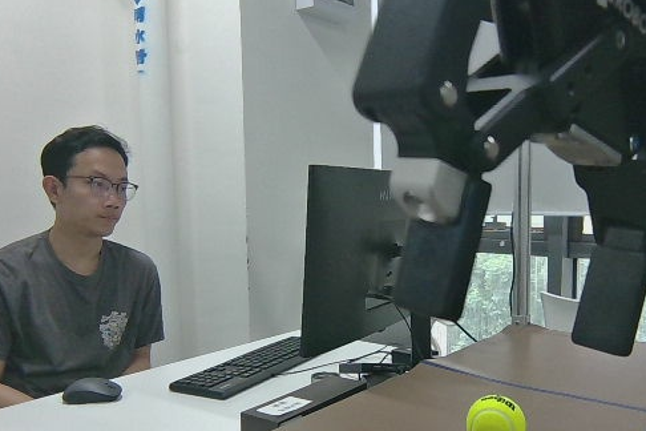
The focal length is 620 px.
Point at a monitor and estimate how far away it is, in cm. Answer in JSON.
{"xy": [358, 224], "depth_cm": 110.8}
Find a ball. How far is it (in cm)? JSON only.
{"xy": [496, 423], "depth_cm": 69.7}
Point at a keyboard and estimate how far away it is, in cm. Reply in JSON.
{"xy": [237, 374], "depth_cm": 130.0}
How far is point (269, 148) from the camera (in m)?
2.292
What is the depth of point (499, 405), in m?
0.707
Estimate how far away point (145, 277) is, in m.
1.649
